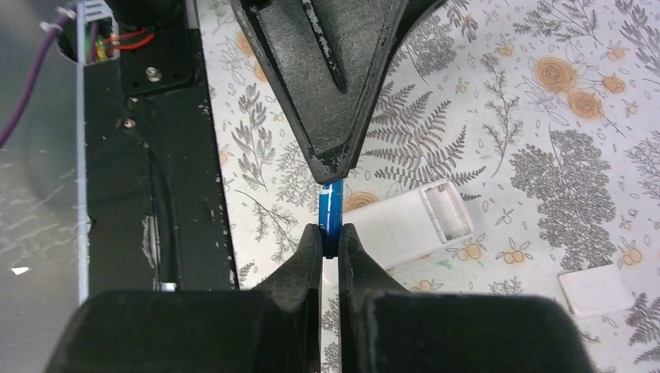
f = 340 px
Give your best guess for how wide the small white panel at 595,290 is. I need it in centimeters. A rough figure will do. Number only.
5
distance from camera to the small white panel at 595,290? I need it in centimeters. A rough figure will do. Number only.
26
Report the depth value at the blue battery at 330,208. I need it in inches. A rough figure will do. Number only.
5
